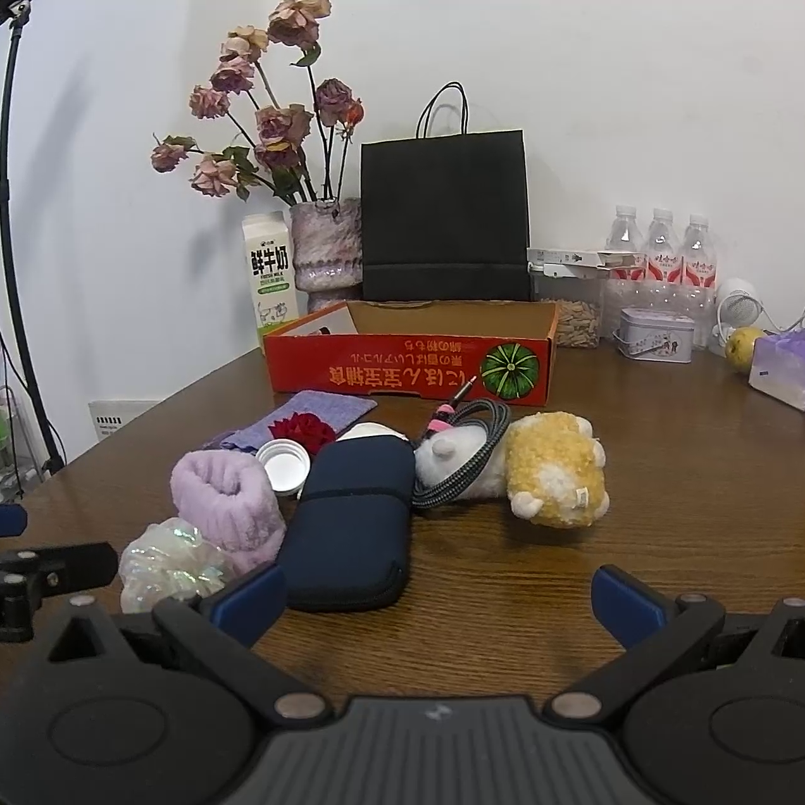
- If a tool sweeps the fluffy lilac headband rightward in the camera image, does the fluffy lilac headband get closer to the yellow plush?
A) no
B) yes
- B
- To centre the yellow plush in view, should the wrist camera pan right or left?
A) right
B) left
- A
- Would pushing the purple pouch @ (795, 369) to the left, as seen from the camera, move it toward the fluffy lilac headband?
A) yes
B) no
- A
- If a grasp were aimed at the exact centre of this view, on which side of the purple pouch would the gripper close, right or left?
A) right
B) left
- B
- If a photographer sorted just the purple pouch and the fluffy lilac headband into near and far layers, would the fluffy lilac headband go in the background or the foreground?
A) the foreground
B) the background
- A
- Towing the fluffy lilac headband and the purple pouch away from the lens together, is the purple pouch the trailing one?
A) yes
B) no
- B
